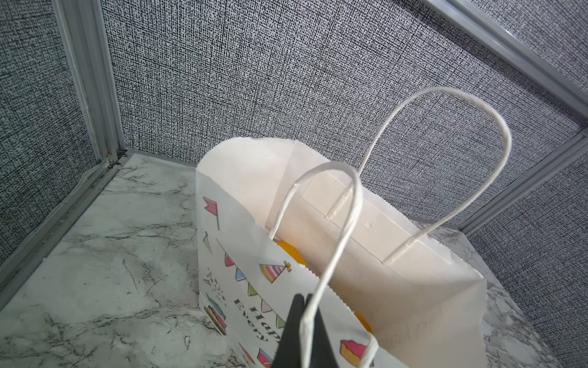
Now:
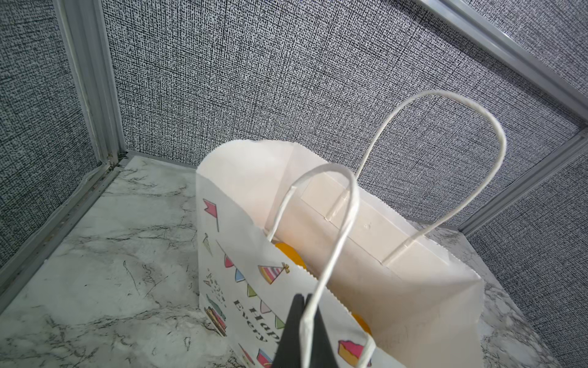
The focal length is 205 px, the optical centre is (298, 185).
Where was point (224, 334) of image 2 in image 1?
[224, 333]
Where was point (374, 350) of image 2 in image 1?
[377, 350]
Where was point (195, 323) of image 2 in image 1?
[195, 322]
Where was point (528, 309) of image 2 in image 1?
[528, 309]
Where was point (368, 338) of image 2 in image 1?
[371, 337]
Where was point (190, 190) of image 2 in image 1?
[189, 188]
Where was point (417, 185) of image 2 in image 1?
[418, 184]
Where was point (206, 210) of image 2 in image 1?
[206, 208]
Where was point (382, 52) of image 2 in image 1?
[384, 50]
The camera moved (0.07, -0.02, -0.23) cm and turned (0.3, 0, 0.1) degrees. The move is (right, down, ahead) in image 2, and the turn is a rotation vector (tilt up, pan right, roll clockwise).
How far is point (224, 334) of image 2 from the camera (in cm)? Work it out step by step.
Match in image 1: (224, 333)
Lens distortion: small, but non-square pixels can throw off triangulation
Estimated depth ≈ 27.7 cm
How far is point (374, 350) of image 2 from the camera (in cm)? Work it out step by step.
Match in image 1: (377, 350)
Lens distortion: small, but non-square pixels can throw off triangulation
Estimated depth ≈ 10.4 cm
